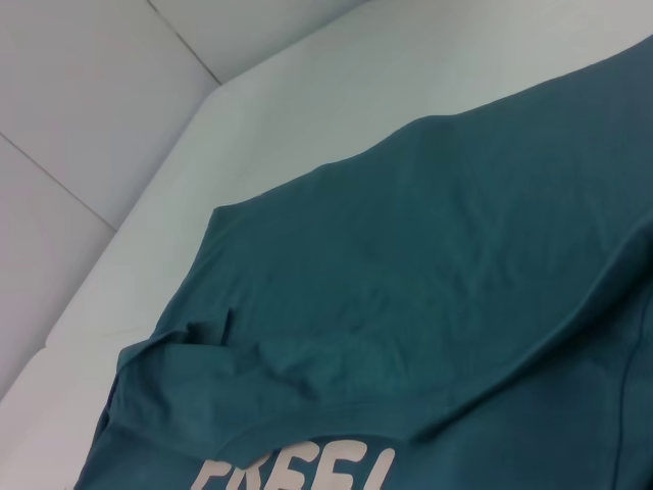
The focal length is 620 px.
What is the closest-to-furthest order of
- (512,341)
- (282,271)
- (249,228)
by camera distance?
1. (512,341)
2. (282,271)
3. (249,228)

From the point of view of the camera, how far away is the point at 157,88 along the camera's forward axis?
1106 mm

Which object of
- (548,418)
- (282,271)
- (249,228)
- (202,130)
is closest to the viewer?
(548,418)

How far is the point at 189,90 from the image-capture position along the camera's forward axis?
1162mm

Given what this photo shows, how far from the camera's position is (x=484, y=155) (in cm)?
49.2

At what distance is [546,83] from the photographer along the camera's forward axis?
505 mm

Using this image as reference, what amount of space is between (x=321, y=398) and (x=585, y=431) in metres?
0.18

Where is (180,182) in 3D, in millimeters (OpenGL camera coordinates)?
(-235, 102, -958)

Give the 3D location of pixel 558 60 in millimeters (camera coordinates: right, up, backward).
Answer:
(189, 156, -520)

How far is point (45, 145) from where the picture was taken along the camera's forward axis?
941mm

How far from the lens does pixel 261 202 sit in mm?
697

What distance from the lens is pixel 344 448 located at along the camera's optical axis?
0.38 metres

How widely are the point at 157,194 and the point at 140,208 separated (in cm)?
3.9

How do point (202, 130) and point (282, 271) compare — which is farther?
point (202, 130)

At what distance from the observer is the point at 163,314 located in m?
0.65

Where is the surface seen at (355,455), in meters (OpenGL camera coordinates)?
(0.014, -0.125, -0.372)

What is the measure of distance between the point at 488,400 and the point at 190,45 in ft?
3.25

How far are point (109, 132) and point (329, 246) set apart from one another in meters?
0.63

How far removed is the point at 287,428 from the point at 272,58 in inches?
31.78

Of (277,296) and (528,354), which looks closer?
(528,354)

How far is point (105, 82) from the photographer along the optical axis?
102.7 cm

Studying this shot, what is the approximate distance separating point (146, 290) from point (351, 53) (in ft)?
1.37

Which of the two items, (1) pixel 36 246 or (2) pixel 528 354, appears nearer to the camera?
(2) pixel 528 354
